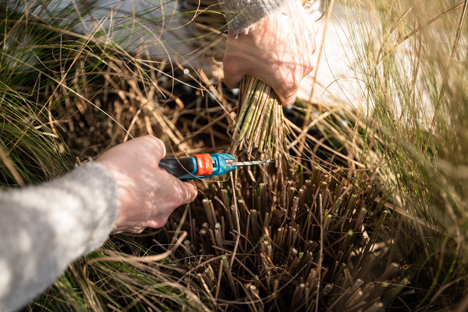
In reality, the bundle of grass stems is 4.8 cm wide.
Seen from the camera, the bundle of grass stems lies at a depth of 34.2 cm.
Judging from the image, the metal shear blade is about 4.5 cm long.
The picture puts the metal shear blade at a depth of 32.4 cm.
